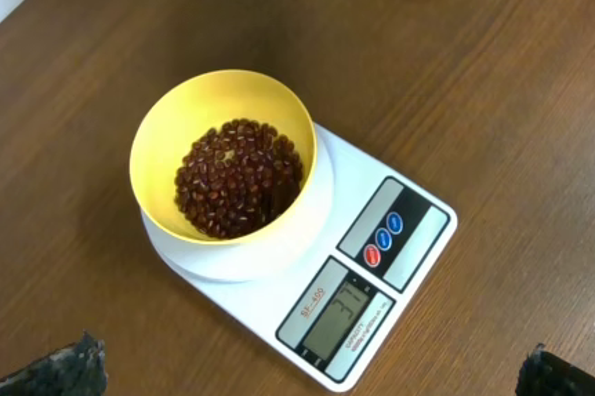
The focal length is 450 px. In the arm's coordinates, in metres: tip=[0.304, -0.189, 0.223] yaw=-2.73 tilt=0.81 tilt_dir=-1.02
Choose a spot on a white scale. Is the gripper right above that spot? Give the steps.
White scale: pixel (315, 286)
Going straight down, the gripper lands at: (360, 374)
Error right in the picture ≈ -0.029 m
Error up in the picture ≈ 0.058 m
Picture right, in the arm's axes = (cos(yaw), sin(yaw)) = (cos(-2.73), sin(-2.73)) = (-0.916, -0.400)
Picture up, in the arm's axes = (-sin(yaw), cos(yaw)) = (0.400, -0.916)
Move = error right × picture right + error up × picture up = -0.029 × (-0.916, -0.400) + 0.058 × (0.400, -0.916) = (0.050, -0.042) m
Goal = tip + move = (0.304, -0.189) + (0.050, -0.042) = (0.354, -0.231) m
Length of the move = √(0.050² + (-0.042)²) = 0.065 m
Lined up (within 0.02 m)? 0.065 ≥ 0.02, so no
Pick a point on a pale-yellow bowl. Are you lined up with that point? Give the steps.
Pale-yellow bowl: pixel (224, 95)
Going straight down, the gripper lands at: (360, 374)
Error right in the picture ≈ -0.089 m
Error up in the picture ≈ 0.182 m
Picture right, in the arm's axes = (cos(yaw), sin(yaw)) = (cos(-2.73), sin(-2.73)) = (-0.916, -0.400)
Picture up, in the arm's axes = (-sin(yaw), cos(yaw)) = (0.400, -0.916)
Move = error right × picture right + error up × picture up = -0.089 × (-0.916, -0.400) + 0.182 × (0.400, -0.916) = (0.154, -0.131) m
Goal = tip + move = (0.304, -0.189) + (0.154, -0.131) = (0.458, -0.320) m
Length of the move = √(0.154² + (-0.131)²) = 0.202 m
Lined up (within 0.02 m)? 0.202 ≥ 0.02, so no
